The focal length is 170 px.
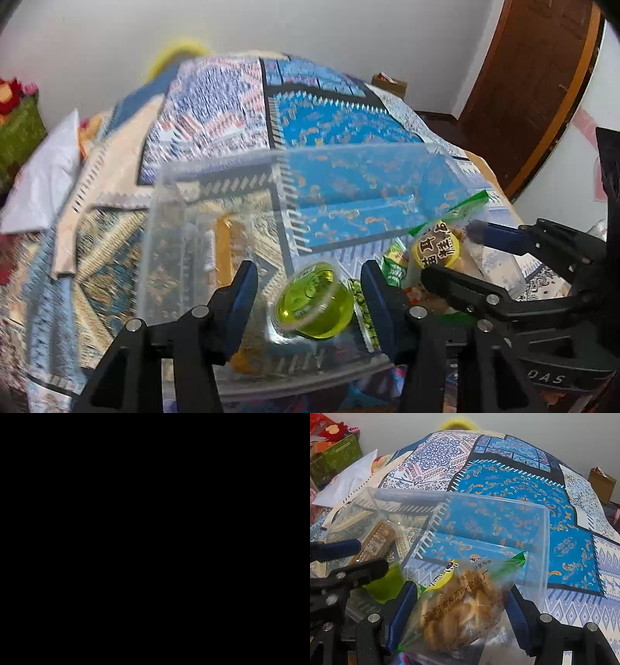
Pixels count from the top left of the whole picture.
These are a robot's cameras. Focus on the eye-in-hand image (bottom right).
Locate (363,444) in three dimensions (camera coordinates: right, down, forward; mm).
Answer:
(-975, -935, 1237)

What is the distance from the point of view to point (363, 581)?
105 millimetres

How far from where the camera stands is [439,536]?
23.7 cm

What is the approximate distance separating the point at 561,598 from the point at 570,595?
0.043ft

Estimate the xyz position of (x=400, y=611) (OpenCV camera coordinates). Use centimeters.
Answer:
(-3.4, 3.8, 7.8)

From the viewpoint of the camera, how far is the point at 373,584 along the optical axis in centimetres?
14.6

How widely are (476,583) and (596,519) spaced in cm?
28.0

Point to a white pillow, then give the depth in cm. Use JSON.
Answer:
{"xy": [351, 480], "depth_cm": 66.3}

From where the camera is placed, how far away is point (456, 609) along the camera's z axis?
3.81 inches

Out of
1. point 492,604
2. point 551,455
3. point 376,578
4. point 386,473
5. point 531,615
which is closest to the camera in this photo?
point 531,615

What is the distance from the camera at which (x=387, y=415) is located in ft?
3.289

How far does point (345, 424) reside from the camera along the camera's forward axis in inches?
41.13

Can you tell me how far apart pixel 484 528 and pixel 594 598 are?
0.176m

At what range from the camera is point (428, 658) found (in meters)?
0.130

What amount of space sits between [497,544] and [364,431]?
5.437 feet

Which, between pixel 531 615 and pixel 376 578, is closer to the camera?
pixel 531 615

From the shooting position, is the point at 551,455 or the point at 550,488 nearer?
the point at 550,488

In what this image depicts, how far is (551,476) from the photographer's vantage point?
0.329m

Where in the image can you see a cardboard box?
[600,483]

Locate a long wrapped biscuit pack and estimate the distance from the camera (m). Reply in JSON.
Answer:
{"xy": [376, 540], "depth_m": 0.200}
